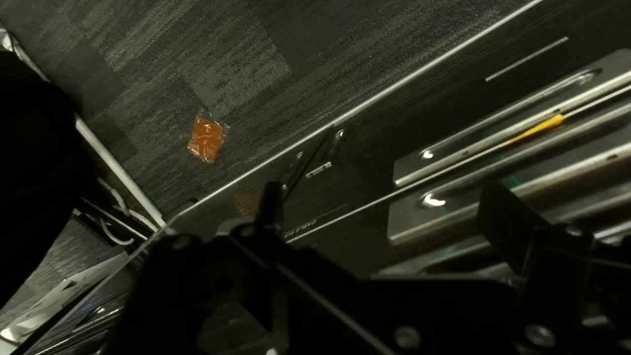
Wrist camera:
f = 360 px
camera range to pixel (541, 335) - 3 inches
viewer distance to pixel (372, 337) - 3 inches
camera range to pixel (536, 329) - 3 inches
